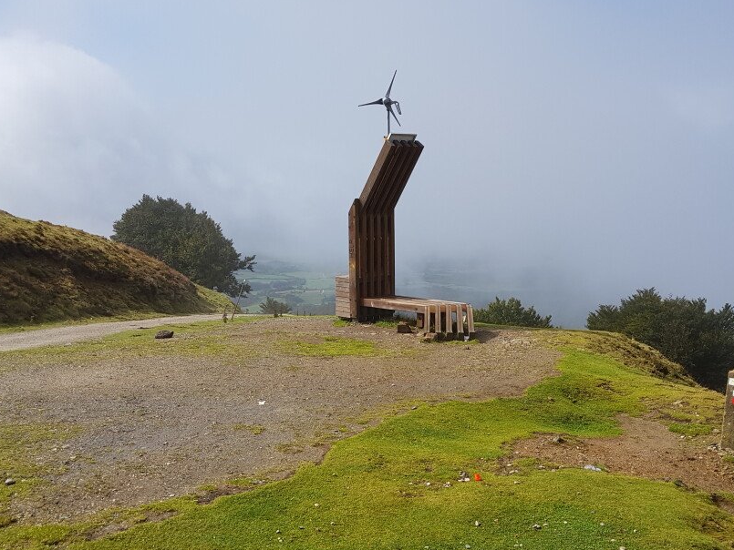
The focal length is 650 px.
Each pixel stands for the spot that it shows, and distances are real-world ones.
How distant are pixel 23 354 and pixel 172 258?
166ft

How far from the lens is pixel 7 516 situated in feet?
25.3

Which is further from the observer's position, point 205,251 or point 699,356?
point 205,251

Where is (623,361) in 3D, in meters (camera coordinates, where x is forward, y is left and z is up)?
(18.61, -7.61, -2.56)

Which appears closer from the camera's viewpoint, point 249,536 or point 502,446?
point 249,536

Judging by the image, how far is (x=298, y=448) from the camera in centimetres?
1026

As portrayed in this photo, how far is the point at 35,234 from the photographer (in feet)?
107

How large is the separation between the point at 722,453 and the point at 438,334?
10.6 metres

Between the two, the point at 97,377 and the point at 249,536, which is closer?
the point at 249,536

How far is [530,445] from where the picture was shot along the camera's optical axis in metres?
10.8

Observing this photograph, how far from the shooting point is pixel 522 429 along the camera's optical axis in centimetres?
1173

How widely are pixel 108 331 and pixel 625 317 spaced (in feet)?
109

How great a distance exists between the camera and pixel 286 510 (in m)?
7.94

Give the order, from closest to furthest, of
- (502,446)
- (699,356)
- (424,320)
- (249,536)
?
(249,536), (502,446), (424,320), (699,356)

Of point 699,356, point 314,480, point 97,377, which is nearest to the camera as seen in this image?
point 314,480

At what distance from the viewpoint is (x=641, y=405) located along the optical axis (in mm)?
13343

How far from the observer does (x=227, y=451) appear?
1014 cm

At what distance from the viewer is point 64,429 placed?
11194 millimetres

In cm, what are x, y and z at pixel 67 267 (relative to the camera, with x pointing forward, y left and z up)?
(3208, 1406, 36)

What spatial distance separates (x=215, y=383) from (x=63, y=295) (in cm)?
1797

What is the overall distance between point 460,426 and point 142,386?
7.13 metres

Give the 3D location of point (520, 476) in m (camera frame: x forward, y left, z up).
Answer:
(9.19, -2.22, -2.92)

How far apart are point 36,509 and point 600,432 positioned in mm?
9146
